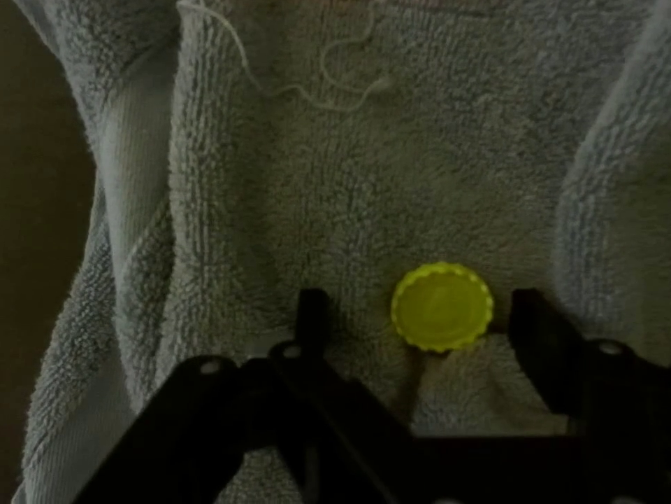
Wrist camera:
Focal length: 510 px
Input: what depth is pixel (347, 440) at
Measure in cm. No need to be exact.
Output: Pixel (347, 440) sits about 9cm away.
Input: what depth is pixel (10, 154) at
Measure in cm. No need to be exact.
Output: Pixel (10, 154) sits about 20cm away.
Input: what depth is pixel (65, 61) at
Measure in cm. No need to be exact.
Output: Pixel (65, 61) sits about 15cm away.
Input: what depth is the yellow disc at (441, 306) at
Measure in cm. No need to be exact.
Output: The yellow disc at (441, 306) sits about 15cm away.
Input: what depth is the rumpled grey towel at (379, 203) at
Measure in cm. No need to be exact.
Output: The rumpled grey towel at (379, 203) sits about 15cm away.
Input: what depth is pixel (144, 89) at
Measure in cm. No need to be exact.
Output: Pixel (144, 89) sits about 15cm away.
